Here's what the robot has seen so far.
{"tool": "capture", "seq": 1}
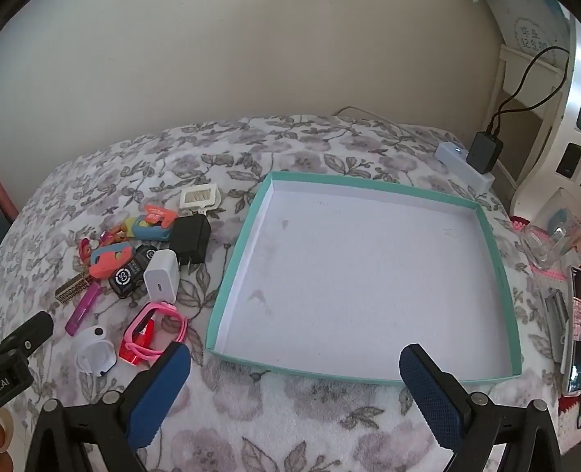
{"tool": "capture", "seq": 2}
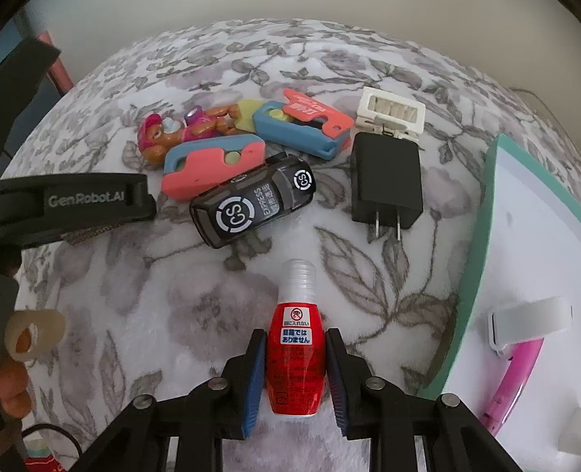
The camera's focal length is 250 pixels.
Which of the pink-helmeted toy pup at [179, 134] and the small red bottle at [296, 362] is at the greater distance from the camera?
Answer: the pink-helmeted toy pup
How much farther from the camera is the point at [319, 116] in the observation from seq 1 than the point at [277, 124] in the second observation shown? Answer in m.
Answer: 0.339 m
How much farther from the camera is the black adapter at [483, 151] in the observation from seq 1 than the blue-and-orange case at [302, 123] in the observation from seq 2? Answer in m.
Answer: 0.132 m
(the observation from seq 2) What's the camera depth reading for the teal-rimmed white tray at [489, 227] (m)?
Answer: 0.110 m
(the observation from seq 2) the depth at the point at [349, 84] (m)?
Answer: 0.219 m
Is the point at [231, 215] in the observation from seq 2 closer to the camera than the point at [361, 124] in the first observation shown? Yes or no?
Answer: yes
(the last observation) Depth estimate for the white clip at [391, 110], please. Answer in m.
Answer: 0.163 m
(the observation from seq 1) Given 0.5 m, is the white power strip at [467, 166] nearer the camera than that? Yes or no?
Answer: yes
